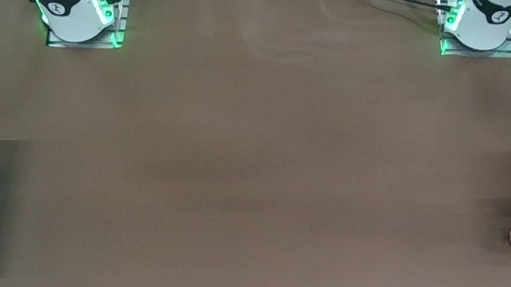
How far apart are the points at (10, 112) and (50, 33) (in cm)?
23.9
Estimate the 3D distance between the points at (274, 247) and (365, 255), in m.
0.202
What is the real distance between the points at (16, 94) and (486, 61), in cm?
118.0
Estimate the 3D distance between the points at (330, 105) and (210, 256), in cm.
46.8
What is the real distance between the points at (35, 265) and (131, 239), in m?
0.213
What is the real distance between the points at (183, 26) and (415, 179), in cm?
71.2
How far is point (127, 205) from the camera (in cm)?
110.9
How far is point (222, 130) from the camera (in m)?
1.172
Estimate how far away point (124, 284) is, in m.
1.055
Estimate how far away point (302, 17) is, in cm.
125.3
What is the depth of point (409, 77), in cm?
122.0
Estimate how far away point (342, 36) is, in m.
1.245
